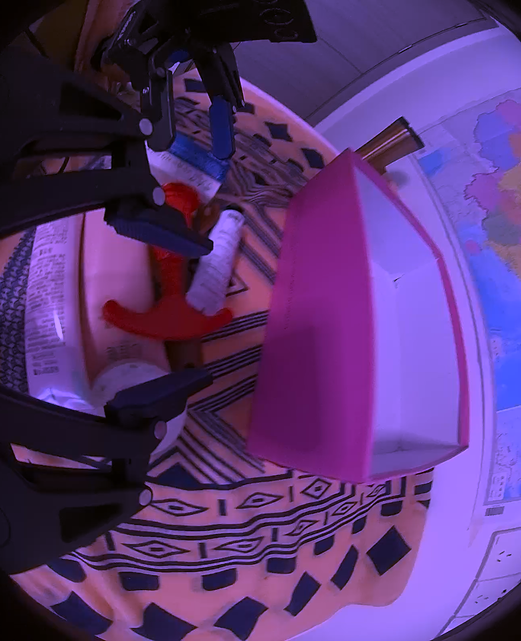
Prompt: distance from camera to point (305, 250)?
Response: Approximately 20.1 centimetres

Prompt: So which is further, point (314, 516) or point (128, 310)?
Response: Point (314, 516)

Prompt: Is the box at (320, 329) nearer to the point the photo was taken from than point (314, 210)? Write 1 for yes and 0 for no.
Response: 1

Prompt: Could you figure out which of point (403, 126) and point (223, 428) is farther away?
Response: Point (403, 126)

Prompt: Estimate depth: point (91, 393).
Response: Approximately 9.6 centimetres

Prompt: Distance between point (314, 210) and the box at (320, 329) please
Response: Approximately 12.6 centimetres

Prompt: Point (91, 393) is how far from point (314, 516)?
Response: Approximately 21.7 centimetres

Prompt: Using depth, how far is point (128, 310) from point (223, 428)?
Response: Approximately 10.1 centimetres

